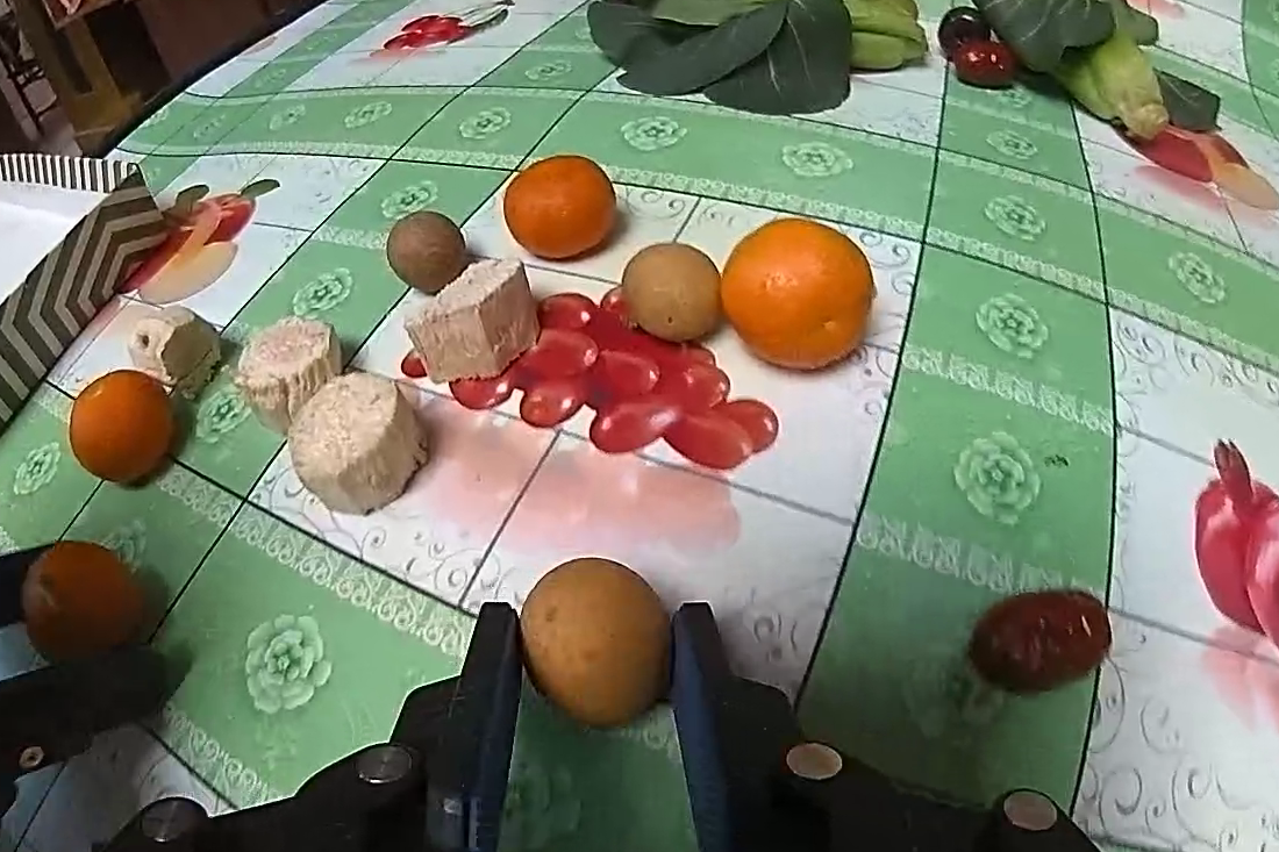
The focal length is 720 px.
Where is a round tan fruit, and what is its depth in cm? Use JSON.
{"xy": [594, 641], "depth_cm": 10.9}
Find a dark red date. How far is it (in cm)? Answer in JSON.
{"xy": [1037, 641], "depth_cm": 10.1}
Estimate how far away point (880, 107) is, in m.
0.231
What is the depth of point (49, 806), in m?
0.119
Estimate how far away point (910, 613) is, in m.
0.124
